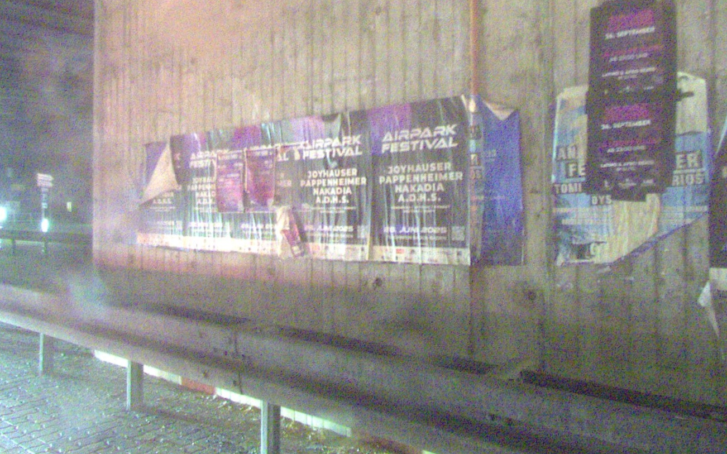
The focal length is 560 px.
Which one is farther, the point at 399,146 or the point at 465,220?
the point at 399,146

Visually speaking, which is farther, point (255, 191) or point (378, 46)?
point (255, 191)

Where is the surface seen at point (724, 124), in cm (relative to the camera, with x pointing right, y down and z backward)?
(137, -38, -222)

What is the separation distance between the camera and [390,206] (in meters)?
3.05

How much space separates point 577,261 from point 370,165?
119 cm

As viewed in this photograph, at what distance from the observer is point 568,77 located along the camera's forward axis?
252cm

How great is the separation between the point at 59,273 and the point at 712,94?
42.9 feet

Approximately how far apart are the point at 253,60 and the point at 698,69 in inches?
99.1

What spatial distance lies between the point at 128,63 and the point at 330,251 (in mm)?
2624

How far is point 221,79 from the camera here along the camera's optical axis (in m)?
3.84

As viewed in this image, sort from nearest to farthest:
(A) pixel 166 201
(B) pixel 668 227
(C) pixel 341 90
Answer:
(B) pixel 668 227 < (C) pixel 341 90 < (A) pixel 166 201

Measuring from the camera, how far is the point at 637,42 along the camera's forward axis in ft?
7.70

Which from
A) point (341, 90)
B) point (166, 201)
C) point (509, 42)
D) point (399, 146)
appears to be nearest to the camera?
point (509, 42)

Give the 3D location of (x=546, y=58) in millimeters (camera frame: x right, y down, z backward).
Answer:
(840, -757, -2609)

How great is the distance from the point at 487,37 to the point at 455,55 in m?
0.17

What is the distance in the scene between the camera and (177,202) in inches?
161

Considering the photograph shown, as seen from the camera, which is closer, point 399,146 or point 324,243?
point 399,146

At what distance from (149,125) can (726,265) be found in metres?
3.87

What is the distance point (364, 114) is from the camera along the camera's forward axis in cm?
315

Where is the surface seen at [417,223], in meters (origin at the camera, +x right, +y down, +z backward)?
(0.28, -0.02, -2.96)

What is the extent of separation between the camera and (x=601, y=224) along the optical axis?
246 centimetres

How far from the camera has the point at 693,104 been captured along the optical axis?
88.7 inches

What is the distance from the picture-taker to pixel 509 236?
107 inches
